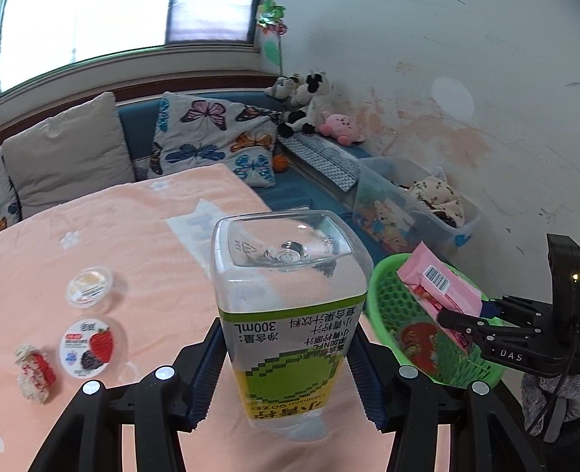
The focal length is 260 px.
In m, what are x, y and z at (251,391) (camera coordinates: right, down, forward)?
(-0.017, 0.070, 0.102)

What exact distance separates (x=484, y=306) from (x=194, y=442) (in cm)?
31.9

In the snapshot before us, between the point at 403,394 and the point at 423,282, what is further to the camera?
the point at 423,282

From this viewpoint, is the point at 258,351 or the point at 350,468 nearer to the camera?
the point at 258,351

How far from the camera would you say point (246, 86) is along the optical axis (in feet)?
4.674

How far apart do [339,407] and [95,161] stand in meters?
1.149

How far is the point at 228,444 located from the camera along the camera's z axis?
17.2 centimetres

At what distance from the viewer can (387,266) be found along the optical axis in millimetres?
395

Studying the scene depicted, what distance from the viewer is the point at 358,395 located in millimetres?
226

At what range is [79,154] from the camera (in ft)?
2.514

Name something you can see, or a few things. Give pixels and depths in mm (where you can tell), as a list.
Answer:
- blue sofa [306, 189]: 1163 mm
- round strawberry-printed lid [92, 347]: 195 mm
- clear lidded cup [88, 288]
- clear square juice bottle [288, 307]
- peach blanket [115, 232]: 355 mm

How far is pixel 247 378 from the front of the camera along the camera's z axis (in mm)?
96

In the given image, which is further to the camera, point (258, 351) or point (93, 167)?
point (93, 167)

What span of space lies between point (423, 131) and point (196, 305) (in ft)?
3.393

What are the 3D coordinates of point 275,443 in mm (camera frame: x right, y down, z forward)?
(-12, 185, 180)

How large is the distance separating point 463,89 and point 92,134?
143.6 centimetres

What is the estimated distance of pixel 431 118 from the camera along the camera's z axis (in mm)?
855

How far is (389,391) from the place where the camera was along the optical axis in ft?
0.220
